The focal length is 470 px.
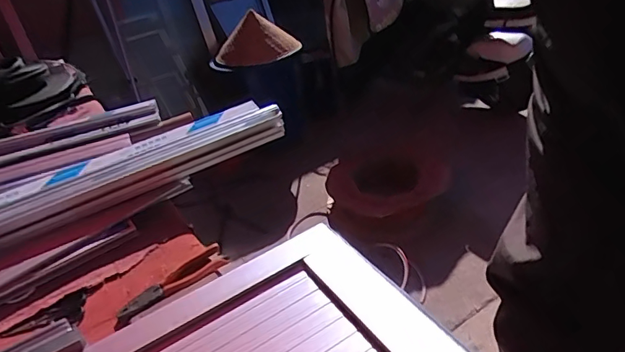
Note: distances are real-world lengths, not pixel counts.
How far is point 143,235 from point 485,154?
1.394 meters

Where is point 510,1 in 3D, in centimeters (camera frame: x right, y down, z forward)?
(83.1, -73.0, 195.7)

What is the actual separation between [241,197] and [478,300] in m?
1.141

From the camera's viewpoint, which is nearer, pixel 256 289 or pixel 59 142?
pixel 256 289

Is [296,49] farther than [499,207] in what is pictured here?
Yes

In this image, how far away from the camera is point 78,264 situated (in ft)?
2.468

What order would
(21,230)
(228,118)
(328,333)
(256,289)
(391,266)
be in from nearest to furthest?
(328,333) < (256,289) < (21,230) < (228,118) < (391,266)

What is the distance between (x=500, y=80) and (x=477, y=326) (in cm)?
121.1

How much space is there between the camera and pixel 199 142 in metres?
0.887

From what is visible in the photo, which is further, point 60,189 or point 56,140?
point 56,140

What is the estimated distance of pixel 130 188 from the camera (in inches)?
32.56

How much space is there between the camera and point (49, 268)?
0.739m

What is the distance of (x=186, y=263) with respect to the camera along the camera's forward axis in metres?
0.726

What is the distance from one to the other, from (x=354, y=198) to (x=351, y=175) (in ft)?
0.479

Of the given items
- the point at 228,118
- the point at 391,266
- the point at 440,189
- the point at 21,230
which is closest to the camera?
the point at 21,230

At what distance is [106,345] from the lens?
59.0 centimetres

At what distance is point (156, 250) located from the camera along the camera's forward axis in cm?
77.7

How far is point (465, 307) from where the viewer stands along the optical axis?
1490 millimetres

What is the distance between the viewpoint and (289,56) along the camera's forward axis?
226.4 centimetres

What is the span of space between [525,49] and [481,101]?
0.457 meters

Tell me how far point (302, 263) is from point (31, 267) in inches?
16.97

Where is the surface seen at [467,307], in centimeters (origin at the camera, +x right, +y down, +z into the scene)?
(49.4, 41.7, 149.0)

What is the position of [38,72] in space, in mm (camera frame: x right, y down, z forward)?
(-826, -312, 1409)
